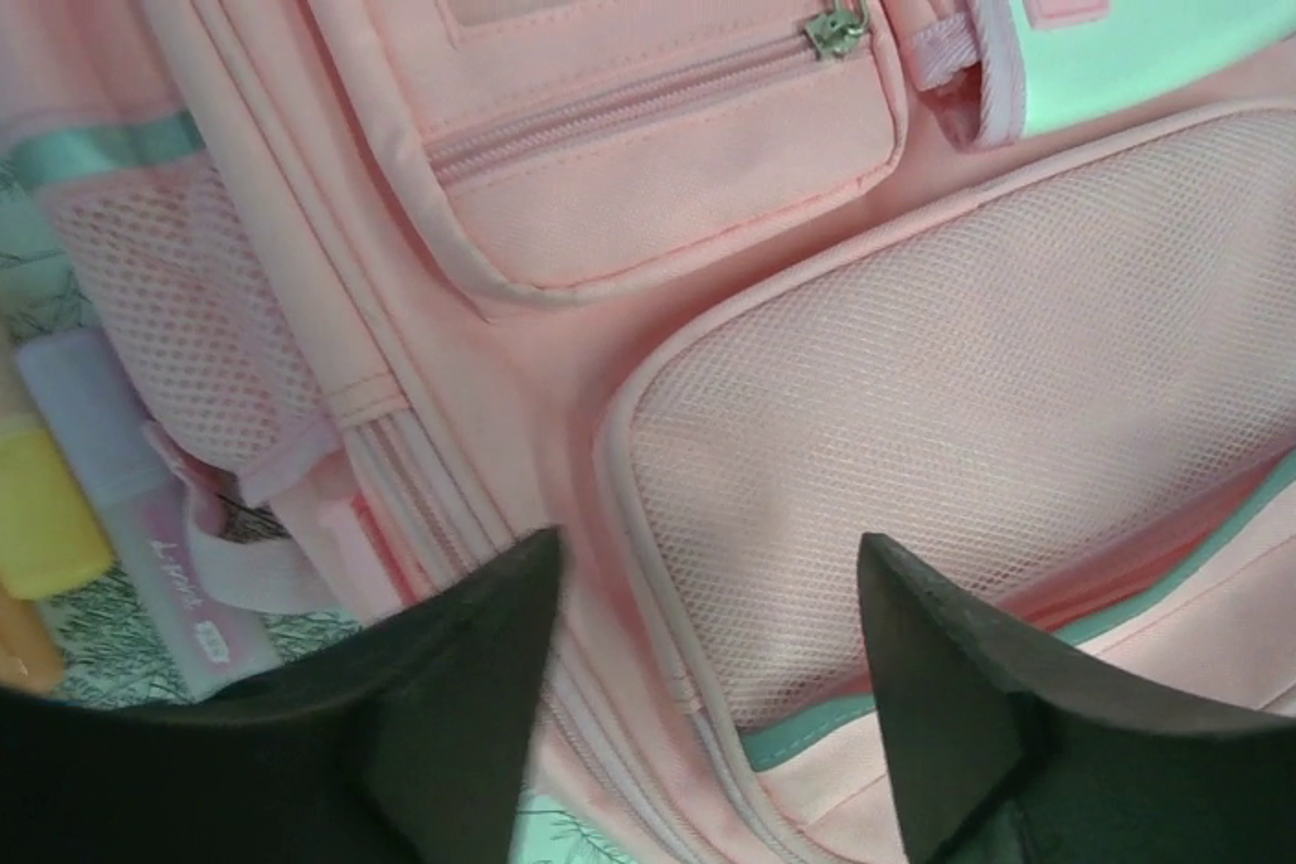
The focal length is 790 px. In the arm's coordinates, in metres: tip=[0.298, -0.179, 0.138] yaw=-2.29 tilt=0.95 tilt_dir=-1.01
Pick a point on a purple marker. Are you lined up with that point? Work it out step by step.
Purple marker: at (79, 386)
Spot straight below the gripper: (695, 547)
Offset right in the picture ≈ -0.136 m
Offset up in the picture ≈ 0.037 m
Picture right, in the arm's axes = (cos(yaw), sin(yaw)) = (cos(-2.29), sin(-2.29)) = (-0.659, -0.752)
Picture up, in the arm's axes = (-sin(yaw), cos(yaw)) = (0.752, -0.659)
Move = offset right × picture right + offset up × picture up = -0.136 × (-0.659, -0.752) + 0.037 × (0.752, -0.659) = (0.117, 0.078) m
Target = tip + move = (0.298, -0.179) + (0.117, 0.078) = (0.415, -0.101) m
Length of the move = √(0.117² + 0.078²) = 0.141 m
Lined up (within 0.02 m)? 0.141 ≥ 0.02, so no
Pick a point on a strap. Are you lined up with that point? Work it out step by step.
Strap: at (260, 574)
Spot straight below the gripper: (695, 547)
Offset right in the picture ≈ -0.089 m
Offset up in the picture ≈ -0.014 m
Picture right, in the arm's axes = (cos(yaw), sin(yaw)) = (cos(-2.29), sin(-2.29)) = (-0.659, -0.752)
Picture up, in the arm's axes = (-sin(yaw), cos(yaw)) = (0.752, -0.659)
Move = offset right × picture right + offset up × picture up = -0.089 × (-0.659, -0.752) + (-0.014) × (0.752, -0.659) = (0.048, 0.076) m
Target = tip + move = (0.298, -0.179) + (0.048, 0.076) = (0.346, -0.103) m
Length of the move = √(0.048² + 0.076²) = 0.090 m
Lined up (within 0.02 m)? 0.090 ≥ 0.02, so no
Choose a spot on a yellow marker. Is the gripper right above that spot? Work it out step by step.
Yellow marker: at (15, 488)
Spot straight below the gripper: (695, 547)
Offset right in the picture ≈ -0.145 m
Offset up in the picture ≈ 0.010 m
Picture right, in the arm's axes = (cos(yaw), sin(yaw)) = (cos(-2.29), sin(-2.29)) = (-0.659, -0.752)
Picture up, in the arm's axes = (-sin(yaw), cos(yaw)) = (0.752, -0.659)
Move = offset right × picture right + offset up × picture up = -0.145 × (-0.659, -0.752) + 0.010 × (0.752, -0.659) = (0.103, 0.102) m
Target = tip + move = (0.298, -0.179) + (0.103, 0.102) = (0.401, -0.077) m
Length of the move = √(0.103² + 0.102²) = 0.145 m
Lined up (within 0.02 m)? 0.145 ≥ 0.02, so no
